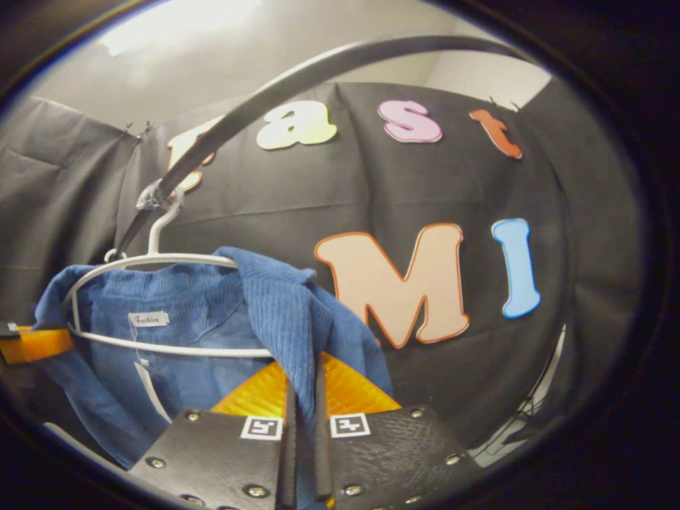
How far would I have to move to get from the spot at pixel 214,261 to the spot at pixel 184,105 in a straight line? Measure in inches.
roughly 40.2in
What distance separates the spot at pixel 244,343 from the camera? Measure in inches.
roughly 6.3in
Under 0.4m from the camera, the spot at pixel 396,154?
no
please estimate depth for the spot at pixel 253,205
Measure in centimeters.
roughly 50.5cm
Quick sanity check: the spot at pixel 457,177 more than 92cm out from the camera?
no
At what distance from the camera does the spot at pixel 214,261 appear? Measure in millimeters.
roughly 162mm
